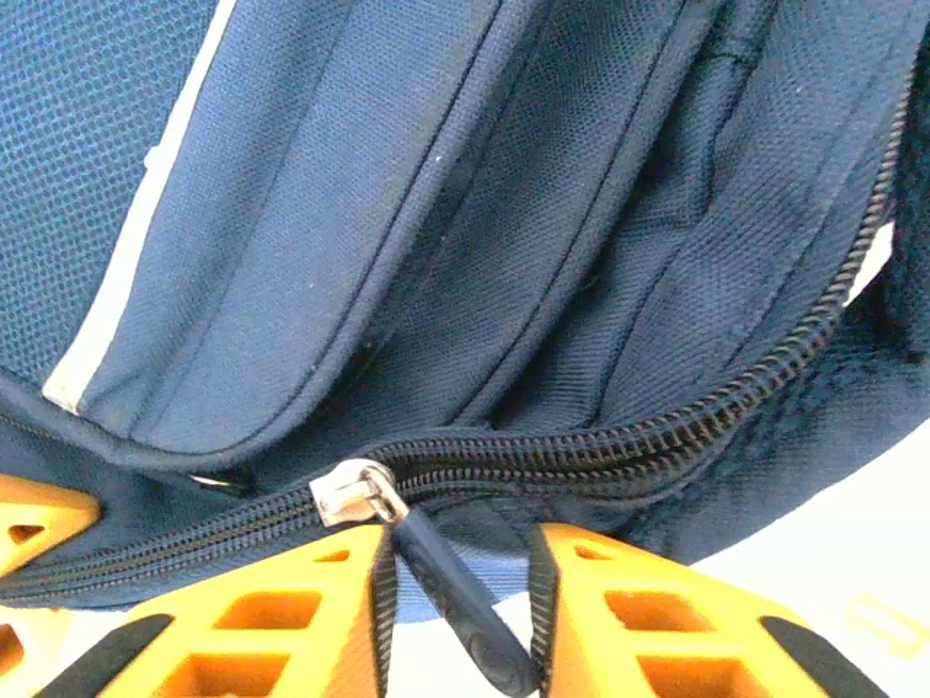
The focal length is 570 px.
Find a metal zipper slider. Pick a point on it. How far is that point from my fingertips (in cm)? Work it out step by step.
Where the fingertips would meet: pixel (473, 563), depth: about 9.4 cm
Metal zipper slider: pixel (353, 495), depth: about 11.2 cm
Forward = object depth - fingertip depth = 11.2 - 9.4 = 1.8 cm
Right of the fingertips: about -2.3 cm
Down from the fingertips: about -0.6 cm
Total distance = sqrt(forward^2 + right^2 + down^2) = sqrt(1.8^2 + (-2.3)^2 + (-0.6)^2) = 3.0 cm
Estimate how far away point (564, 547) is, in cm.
8.1
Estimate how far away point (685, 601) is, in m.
0.069
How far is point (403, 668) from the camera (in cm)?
20.6
